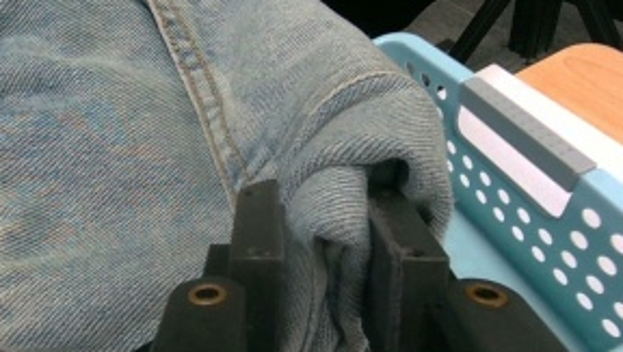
which one closer to camera, the spot at <492, 55> or the spot at <617, 208>? Answer in JSON. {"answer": "spot at <617, 208>"}
does the spot at <418, 76> sit closer to the lens than the spot at <546, 7> does
Answer in JSON. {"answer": true}
Estimate, in the real 3D scene, the distance from the spot at <219, 342> to the spot at <546, 7>. I need it in centimetres. Answer in JSON. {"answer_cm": 120.5}
I'd like the distance from the camera to the spot at <219, 342>. I need it in centimetres. Answer in JSON. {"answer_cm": 5.9}
Of the spot at <455, 74> and the spot at <191, 337>, which is a longer way from the camera? Answer in JSON. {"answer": "spot at <455, 74>"}
Length of the straight line joining the spot at <418, 76> and the spot at <191, 337>? I need it in centimetres. Answer in JSON. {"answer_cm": 26.2}
Based on this photo, what's the distance between the spot at <492, 55> and the spot at <617, 208>? I need it in centimetres. Answer in JSON. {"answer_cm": 109.9}
